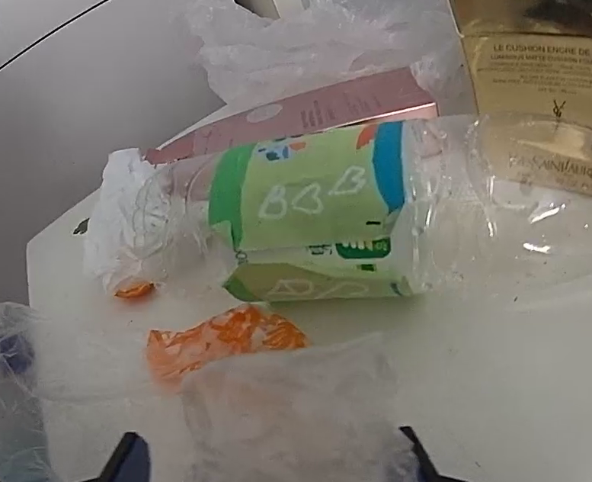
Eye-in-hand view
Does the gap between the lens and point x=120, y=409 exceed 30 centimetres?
No.
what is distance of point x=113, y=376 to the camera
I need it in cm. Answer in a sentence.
Seen from the camera, point x=113, y=376 lies at a depth of 19 centimetres.
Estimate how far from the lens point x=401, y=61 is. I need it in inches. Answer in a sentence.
Point x=401, y=61 lies at roughly 10 inches from the camera.
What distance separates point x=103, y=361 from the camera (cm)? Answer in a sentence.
Along the camera's viewing axis, point x=103, y=361 is 20 centimetres out.
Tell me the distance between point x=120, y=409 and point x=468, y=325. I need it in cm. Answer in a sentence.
Going straight from point x=120, y=409 to point x=468, y=325 covers 14 centimetres.
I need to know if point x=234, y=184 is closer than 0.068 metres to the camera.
No.
